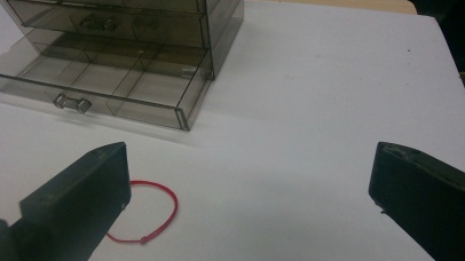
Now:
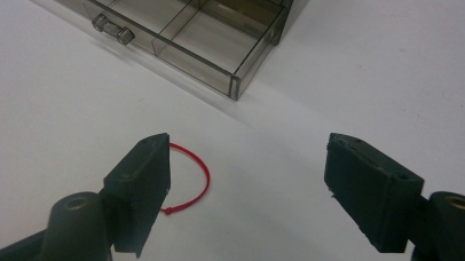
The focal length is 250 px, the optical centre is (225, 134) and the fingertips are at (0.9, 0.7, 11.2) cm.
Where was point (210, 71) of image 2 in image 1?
[159, 112]
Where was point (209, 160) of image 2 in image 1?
[175, 185]
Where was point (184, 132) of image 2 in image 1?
[147, 168]
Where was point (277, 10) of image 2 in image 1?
[203, 53]
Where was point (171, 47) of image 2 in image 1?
[124, 103]
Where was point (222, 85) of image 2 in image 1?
[174, 121]
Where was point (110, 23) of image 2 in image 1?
[69, 99]
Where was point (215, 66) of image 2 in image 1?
[160, 105]
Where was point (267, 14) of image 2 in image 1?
[196, 58]
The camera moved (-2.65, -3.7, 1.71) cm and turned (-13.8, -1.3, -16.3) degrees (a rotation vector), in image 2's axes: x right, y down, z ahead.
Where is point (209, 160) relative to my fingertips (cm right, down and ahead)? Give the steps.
Match in image 1: (175, 185)
Lens distortion: small
Corrected for the turn = (175, 185) rotated by (13.8, 1.3, 16.3) degrees = (178, 110)
Disparity in y = 110 - 160 = -50 px
Pixels from centre = 110 - 134 = -24 px
Depth = (focal length * move down - pixels from centre * move ahead) / disparity = (250 * (-3.7) - (-24) * 1.71) / (-50) = (-925 - (-41.04)) / (-50) = -883.96 / (-50) = 17.7 cm
Right of the camera = (x - centre x) * depth / focal length = (209 - 225) * 17.7 / 250 = -1.1 cm
Down from the camera = (y - centre y) * depth / focal length = (160 - 134) * 17.7 / 250 = 1.8 cm
Offset = (right, down, depth) - fingertips = (-1.1, 1.8, 17.7) - (0.9, 0.7, 11.2) = (-2.0, 1.1, 6.5) cm
If I closed now, would that point be between the fingertips? no
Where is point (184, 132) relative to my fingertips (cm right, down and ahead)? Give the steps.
Match in image 1: (147, 168)
Lens distortion: small
Corrected for the turn = (147, 168) rotated by (13.8, 1.3, 16.3) degrees = (155, 86)
Disparity in y = 86 - 132 = -46 px
Pixels from centre = 86 - 134 = -48 px
Depth = (focal length * move down - pixels from centre * move ahead) / disparity = (250 * (-3.7) - (-48) * 1.71) / (-46) = (-925 - (-82.08)) / (-46) = -842.92 / (-46) = 18.3 cm
Right of the camera = (x - centre x) * depth / focal length = (184 - 225) * 18.3 / 250 = -3.0 cm
Down from the camera = (y - centre y) * depth / focal length = (132 - 134) * 18.3 / 250 = -0.1 cm
Offset = (right, down, depth) - fingertips = (-3.0, -0.1, 18.3) - (0.9, 0.7, 11.2) = (-3.9, -0.8, 7.1) cm
If I closed now, would that point be between the fingertips? no
